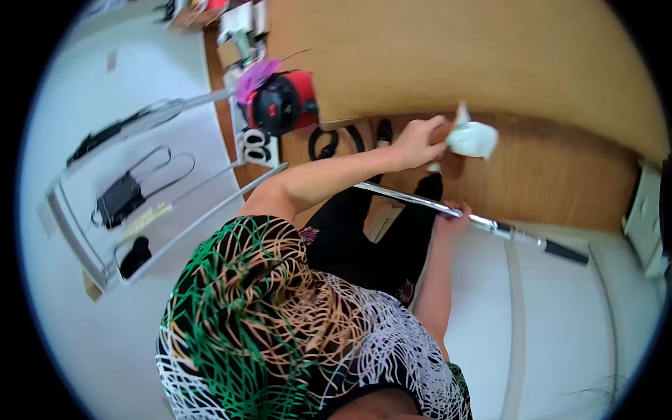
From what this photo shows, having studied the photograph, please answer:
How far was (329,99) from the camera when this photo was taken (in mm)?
583

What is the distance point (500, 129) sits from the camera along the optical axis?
2.607 ft

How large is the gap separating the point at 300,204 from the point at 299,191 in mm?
30

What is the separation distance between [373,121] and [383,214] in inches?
21.22

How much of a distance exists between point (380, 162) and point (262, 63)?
814mm

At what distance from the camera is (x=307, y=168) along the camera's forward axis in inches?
13.45

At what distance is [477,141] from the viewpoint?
1.062 feet

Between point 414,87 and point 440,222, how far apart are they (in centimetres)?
34.3

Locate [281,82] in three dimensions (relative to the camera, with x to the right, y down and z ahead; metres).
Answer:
(-0.310, -0.567, 0.817)

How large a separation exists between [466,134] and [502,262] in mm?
768

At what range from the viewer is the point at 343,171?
34.2cm

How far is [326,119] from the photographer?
2.082ft

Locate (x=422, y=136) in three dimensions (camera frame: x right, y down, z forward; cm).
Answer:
(12.7, -12.3, 34.3)

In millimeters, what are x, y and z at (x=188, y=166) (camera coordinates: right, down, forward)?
(-820, -208, 855)

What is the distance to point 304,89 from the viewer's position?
2.698ft

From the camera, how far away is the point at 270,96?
759 mm

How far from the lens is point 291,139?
1426 millimetres

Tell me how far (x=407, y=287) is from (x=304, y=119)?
0.80m
